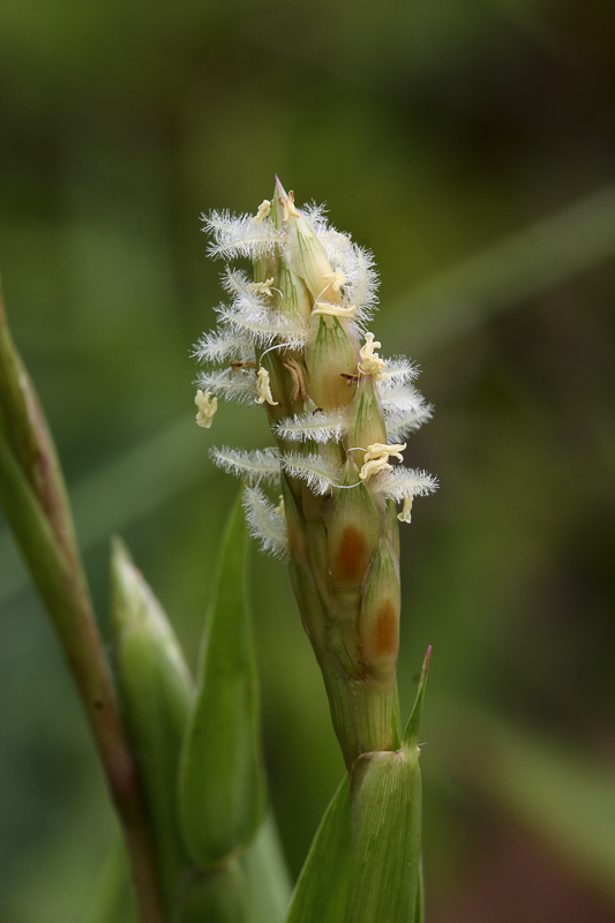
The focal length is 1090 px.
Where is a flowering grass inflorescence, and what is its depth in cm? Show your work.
Location: (320, 443)
Opposite edges: (278, 180), (380, 748)
Size in pixels = sqrt((380 - 278)**2 + (748 - 180)**2) = 577 px
Real size ~ 2.6 cm
Depth = focal length * real size / size in pixels = 1090 * 2.6 / 577 = 4.9 cm
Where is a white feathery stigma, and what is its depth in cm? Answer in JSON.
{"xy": [240, 235], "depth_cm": 5.1}
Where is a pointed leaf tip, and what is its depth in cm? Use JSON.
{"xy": [417, 708], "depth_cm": 4.8}
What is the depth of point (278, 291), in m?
0.049
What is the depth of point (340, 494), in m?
0.048
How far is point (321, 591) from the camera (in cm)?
4.9
